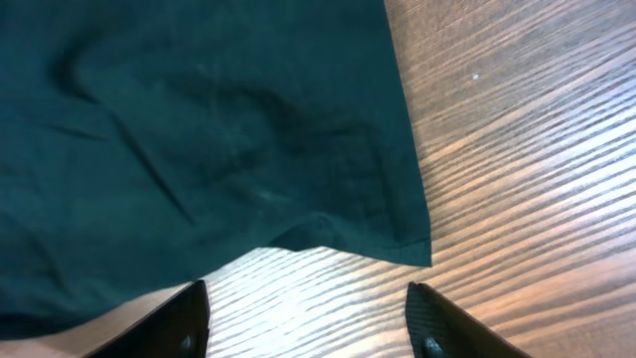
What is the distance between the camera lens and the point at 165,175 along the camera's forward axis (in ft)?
0.705

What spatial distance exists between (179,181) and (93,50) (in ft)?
0.307

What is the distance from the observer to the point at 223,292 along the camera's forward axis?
9.83 inches

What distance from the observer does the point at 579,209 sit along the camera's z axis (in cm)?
18.3

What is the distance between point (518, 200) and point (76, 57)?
0.281 meters

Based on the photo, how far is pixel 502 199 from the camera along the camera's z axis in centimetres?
18.9

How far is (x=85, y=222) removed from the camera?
0.789 feet

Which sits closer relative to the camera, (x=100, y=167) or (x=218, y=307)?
(x=100, y=167)

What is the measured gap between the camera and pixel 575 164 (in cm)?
17.5

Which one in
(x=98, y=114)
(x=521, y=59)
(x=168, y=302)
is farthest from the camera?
(x=98, y=114)

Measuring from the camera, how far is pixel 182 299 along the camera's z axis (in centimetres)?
7.6

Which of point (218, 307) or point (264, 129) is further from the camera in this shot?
point (218, 307)

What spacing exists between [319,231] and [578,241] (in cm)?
15.4

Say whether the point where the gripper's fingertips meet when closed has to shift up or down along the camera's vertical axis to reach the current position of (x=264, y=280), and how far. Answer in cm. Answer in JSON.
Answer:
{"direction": "down", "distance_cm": 4.1}

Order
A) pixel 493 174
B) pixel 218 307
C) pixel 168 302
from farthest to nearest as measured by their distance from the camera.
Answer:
pixel 218 307
pixel 493 174
pixel 168 302

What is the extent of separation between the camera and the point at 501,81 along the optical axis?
169mm

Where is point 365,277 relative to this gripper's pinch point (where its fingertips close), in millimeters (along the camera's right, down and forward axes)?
(35, 34, 128)

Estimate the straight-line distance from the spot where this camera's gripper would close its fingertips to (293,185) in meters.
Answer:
0.111

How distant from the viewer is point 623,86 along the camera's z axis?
160 millimetres

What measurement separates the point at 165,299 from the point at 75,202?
3.94 inches

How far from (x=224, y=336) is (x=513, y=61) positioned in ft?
0.918

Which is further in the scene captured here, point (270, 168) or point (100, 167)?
point (100, 167)

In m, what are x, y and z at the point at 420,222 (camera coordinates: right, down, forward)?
(0.066, 0.027, 0.200)

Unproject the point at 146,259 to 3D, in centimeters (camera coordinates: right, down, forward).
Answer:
(-12.7, 6.1, 24.2)

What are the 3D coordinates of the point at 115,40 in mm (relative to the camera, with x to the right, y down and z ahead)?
(-119, -82, 190)

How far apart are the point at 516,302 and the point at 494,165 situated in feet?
0.317

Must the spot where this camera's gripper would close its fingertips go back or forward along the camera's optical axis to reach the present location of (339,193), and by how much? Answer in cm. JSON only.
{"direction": "forward", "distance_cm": 10.2}
